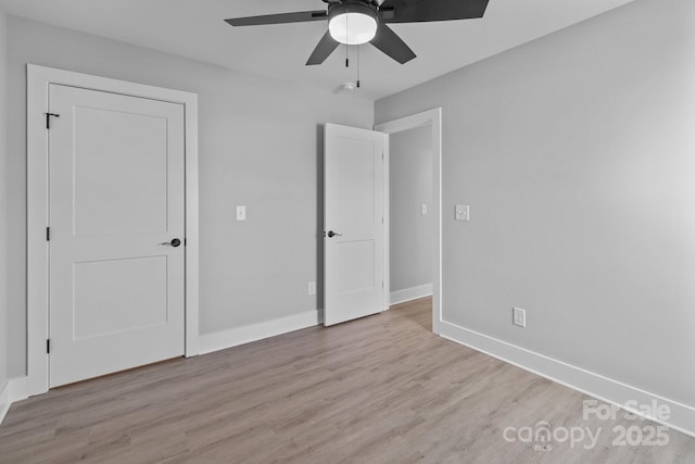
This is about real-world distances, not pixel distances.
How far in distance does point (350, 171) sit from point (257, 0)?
184 centimetres

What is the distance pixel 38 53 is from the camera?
2.28 m

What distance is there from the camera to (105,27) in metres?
2.36

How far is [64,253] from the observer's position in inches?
93.0

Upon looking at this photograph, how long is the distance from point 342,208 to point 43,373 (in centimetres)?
264

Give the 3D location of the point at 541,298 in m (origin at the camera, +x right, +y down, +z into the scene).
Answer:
(1.43, 0.49, 2.55)

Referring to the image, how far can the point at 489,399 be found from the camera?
2.21 meters

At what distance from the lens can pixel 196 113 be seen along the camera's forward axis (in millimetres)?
2822

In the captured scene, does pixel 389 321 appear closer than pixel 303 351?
No

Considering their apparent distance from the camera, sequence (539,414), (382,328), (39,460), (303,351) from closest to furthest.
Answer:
(39,460)
(539,414)
(303,351)
(382,328)

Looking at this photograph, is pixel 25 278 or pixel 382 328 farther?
pixel 382 328

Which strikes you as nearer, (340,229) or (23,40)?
(23,40)

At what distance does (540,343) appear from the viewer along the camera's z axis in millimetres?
2566

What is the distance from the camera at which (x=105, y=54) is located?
8.18 ft

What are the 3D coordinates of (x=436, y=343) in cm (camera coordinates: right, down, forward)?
(79, 100, 310)

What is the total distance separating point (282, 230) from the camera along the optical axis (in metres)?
3.35

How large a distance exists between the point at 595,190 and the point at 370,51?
1893 mm

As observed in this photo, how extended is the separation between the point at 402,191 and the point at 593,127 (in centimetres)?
240

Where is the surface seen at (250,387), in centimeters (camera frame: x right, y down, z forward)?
(-67, 107, 238)

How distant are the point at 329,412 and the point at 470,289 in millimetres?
1642

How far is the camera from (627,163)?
2.11 m

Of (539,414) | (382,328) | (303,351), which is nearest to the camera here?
(539,414)

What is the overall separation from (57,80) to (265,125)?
1.48 metres
